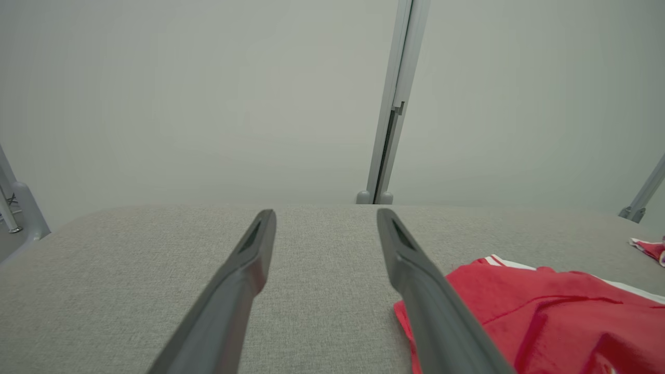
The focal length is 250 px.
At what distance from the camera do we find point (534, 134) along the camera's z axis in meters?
0.759

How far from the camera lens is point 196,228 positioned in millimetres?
346

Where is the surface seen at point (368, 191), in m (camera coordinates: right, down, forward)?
(0.112, -0.022, 0.808)

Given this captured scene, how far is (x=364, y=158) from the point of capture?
748mm

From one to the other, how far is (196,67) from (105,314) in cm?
57.0

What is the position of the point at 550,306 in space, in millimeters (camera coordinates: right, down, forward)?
(170, 85, 192)

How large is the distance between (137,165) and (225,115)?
0.292 meters

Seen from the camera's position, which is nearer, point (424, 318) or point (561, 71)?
point (424, 318)

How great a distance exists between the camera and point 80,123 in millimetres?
616

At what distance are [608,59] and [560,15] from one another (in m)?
0.221

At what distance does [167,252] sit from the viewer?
0.969 ft

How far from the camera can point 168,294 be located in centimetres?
24.2

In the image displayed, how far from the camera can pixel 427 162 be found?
77.1 centimetres

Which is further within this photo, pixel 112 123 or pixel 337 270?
pixel 112 123

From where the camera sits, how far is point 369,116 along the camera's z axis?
2.264ft

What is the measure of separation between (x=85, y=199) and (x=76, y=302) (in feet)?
2.278

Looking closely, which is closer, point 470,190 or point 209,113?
point 209,113

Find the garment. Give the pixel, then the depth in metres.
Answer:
[546,311], 0.187 metres
